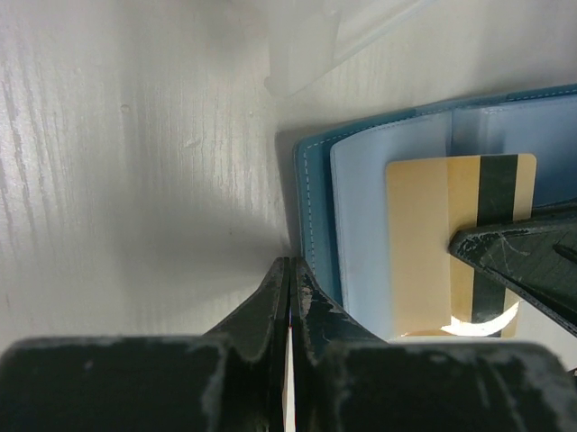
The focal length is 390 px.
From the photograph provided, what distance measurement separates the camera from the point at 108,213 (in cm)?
12.1

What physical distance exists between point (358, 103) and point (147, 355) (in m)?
0.13

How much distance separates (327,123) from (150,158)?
0.06 meters

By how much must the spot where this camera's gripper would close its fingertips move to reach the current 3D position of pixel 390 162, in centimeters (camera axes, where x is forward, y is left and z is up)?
(0.2, -3.9, 4.0)

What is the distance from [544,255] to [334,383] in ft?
0.48

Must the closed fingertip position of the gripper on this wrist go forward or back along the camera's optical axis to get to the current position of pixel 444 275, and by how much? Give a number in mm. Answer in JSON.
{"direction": "forward", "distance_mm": 19}

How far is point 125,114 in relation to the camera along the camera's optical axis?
0.12 m

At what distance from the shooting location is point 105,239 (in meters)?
0.12

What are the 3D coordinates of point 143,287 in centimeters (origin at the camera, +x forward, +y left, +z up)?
(13.3, 4.9, -2.4)

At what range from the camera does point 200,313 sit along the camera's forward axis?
0.14 m

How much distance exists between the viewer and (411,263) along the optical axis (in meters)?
0.17

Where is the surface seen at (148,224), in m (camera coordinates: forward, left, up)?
(0.127, 0.045, -0.003)

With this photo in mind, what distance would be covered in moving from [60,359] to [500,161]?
15.5 cm

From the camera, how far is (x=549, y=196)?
0.17 m

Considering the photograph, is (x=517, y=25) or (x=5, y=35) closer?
(x=5, y=35)

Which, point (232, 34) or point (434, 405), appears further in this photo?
point (232, 34)

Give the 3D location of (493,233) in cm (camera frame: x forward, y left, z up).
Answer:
(15.0, -8.0, -0.7)

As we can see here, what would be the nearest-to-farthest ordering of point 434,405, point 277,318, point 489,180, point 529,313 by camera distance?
point 434,405, point 277,318, point 489,180, point 529,313

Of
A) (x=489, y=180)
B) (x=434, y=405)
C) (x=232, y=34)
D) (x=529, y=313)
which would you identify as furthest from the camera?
(x=529, y=313)

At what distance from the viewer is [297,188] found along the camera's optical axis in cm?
14.2

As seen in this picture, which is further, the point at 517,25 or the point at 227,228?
the point at 517,25

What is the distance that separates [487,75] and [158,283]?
0.519 feet

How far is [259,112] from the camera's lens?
131mm

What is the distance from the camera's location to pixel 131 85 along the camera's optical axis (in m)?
0.11

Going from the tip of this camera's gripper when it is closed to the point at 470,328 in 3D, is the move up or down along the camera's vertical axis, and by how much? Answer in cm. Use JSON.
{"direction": "down", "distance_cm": 3.2}

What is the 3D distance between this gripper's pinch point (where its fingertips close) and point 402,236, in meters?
0.05

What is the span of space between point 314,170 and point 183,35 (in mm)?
61
